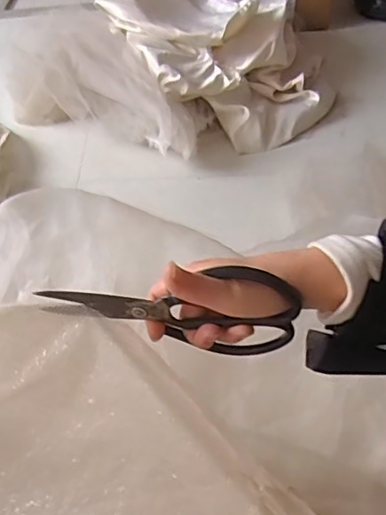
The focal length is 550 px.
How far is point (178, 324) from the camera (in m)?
0.412
